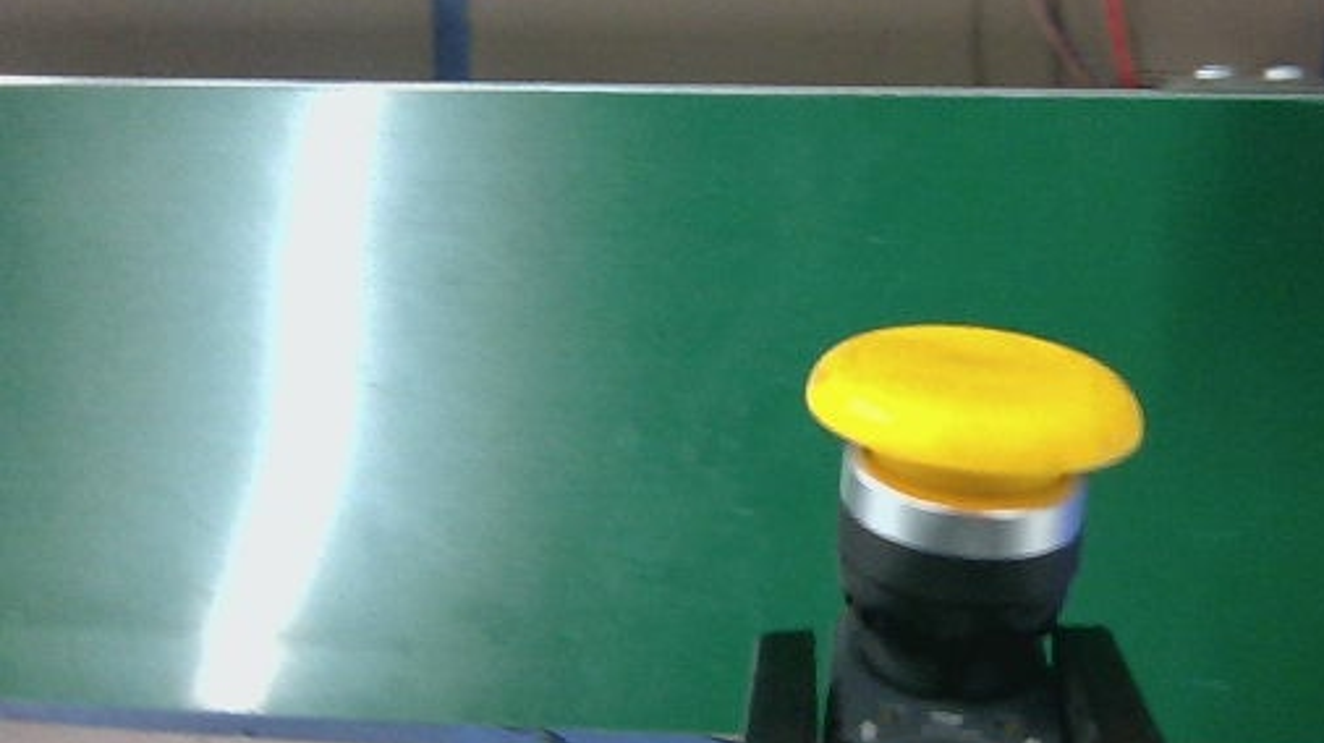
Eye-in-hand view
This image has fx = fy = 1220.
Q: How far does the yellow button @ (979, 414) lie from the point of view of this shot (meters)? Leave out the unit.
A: 0.141
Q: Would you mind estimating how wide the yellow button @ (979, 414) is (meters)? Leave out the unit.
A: 0.040
